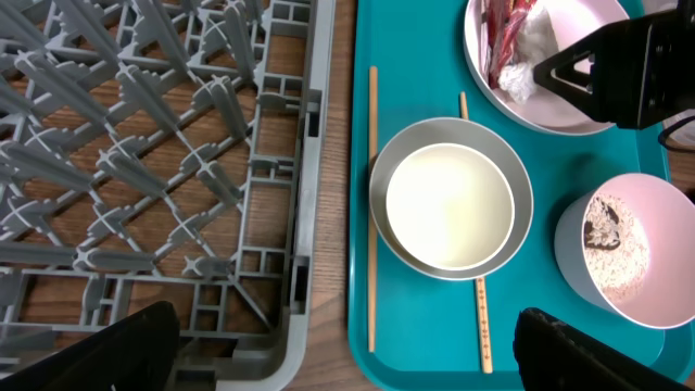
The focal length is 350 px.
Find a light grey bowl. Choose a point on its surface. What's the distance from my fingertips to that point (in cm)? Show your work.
Where the fingertips would meet: at (345, 321), depth ≈ 9.5 cm
Light grey bowl: at (436, 130), depth ≈ 26.2 cm
Forward = object depth − fingertip depth = 26.2 − 9.5 = 16.7 cm
Right of the fingertips ≈ 6.5 cm
Down from the fingertips ≈ -8.3 cm
Total distance = √(forward² + right² + down²) = √(16.7² + 6.5² + (-8.3)²) = 19.7 cm
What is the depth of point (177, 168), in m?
0.280
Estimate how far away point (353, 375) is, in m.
0.268
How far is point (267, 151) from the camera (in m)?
0.290
